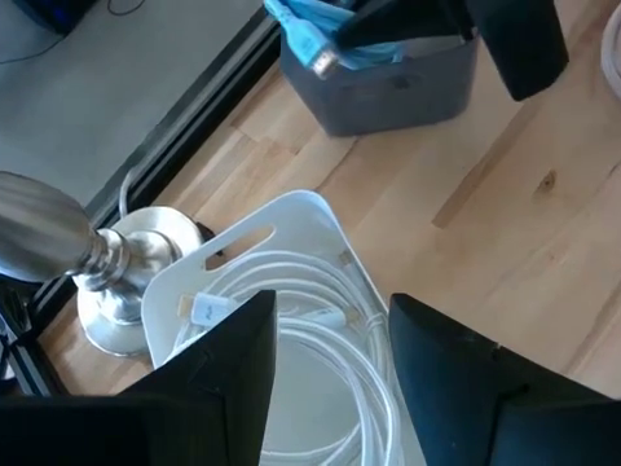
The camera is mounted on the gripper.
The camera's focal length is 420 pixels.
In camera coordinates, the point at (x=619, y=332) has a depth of 251mm.
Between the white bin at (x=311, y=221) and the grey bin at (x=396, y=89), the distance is 114mm.
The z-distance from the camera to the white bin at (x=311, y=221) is 282mm.
